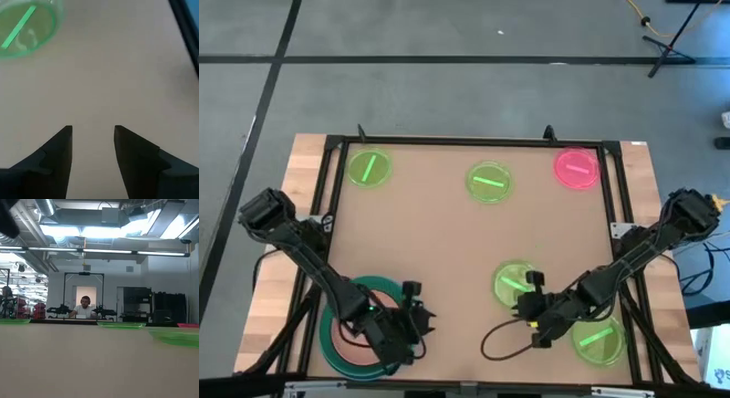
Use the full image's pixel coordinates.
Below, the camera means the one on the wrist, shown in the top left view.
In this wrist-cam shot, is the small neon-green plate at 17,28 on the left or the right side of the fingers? Left.
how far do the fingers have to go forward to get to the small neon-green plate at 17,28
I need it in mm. 237 millimetres.
